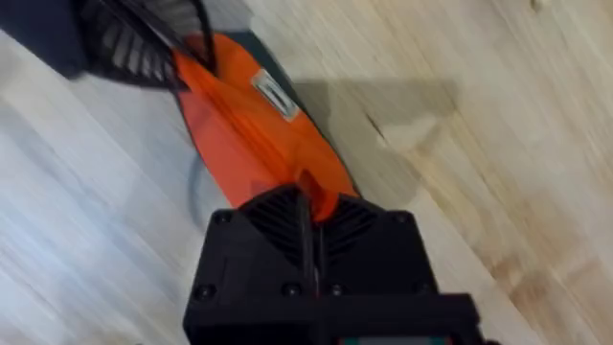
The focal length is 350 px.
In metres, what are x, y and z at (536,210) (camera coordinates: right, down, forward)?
(0.211, 0.040, 0.326)

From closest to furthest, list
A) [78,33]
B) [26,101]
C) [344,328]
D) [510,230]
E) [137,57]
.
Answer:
[344,328]
[78,33]
[137,57]
[26,101]
[510,230]

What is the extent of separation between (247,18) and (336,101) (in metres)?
0.099

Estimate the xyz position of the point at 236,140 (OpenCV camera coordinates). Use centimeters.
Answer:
(-4.6, -1.7, 21.3)

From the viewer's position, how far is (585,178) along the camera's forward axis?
1.058 feet

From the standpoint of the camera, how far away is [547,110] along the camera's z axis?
30.8 centimetres

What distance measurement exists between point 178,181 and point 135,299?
124 mm

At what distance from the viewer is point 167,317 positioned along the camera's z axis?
333mm

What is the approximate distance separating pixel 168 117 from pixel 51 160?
0.355 feet

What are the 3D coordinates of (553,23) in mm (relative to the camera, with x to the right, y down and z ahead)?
(204, -122, 295)

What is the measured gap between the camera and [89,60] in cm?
16.6

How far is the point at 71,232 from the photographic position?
0.313m

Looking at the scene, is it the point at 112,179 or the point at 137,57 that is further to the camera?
the point at 112,179

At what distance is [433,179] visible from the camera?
12.45 inches

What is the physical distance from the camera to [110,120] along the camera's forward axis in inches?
11.62

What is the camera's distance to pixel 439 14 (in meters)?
0.290

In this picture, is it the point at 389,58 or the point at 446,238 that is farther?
the point at 446,238

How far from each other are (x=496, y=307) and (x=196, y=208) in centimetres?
30.4

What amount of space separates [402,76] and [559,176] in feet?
0.574

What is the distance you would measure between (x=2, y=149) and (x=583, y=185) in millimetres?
516

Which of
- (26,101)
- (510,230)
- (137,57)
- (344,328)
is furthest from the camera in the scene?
(510,230)

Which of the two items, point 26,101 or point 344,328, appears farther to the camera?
point 26,101

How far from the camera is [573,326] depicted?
1.159 feet
